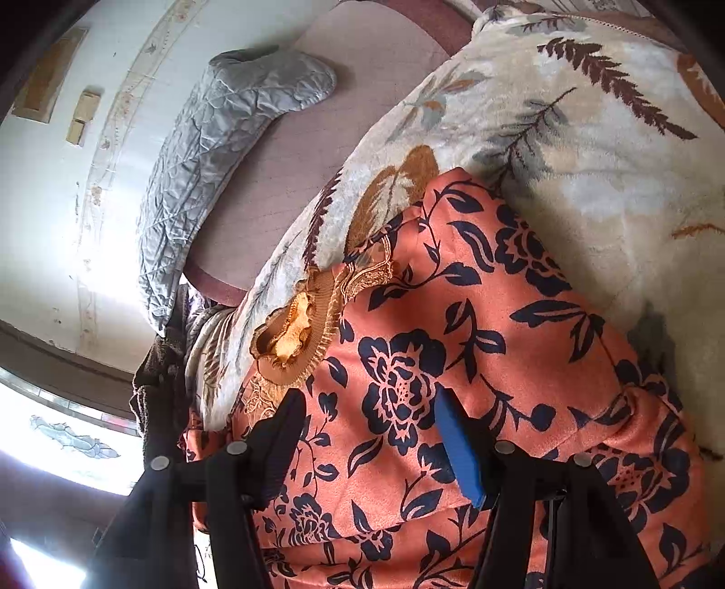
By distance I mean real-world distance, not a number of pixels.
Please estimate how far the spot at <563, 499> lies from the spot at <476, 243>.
About 139 millimetres.

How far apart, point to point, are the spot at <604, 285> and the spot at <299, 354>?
Somewhere around 261 millimetres.

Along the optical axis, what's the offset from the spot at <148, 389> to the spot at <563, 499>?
Roughly -496 millimetres.

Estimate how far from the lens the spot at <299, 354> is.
I'd say 275 millimetres.

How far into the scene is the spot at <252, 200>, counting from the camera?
About 431 millimetres.

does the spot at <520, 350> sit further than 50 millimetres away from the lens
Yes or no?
yes

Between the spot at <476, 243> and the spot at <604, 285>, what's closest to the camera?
Pretty sure it's the spot at <604, 285>.

